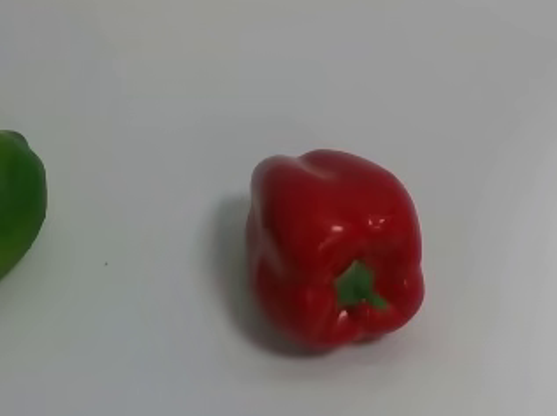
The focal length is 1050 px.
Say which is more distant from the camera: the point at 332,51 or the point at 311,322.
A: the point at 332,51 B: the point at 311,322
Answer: A
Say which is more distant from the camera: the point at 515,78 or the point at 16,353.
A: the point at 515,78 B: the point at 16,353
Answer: A
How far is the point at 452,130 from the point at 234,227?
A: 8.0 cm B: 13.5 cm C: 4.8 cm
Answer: B
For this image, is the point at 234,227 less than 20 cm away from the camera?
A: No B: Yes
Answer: A
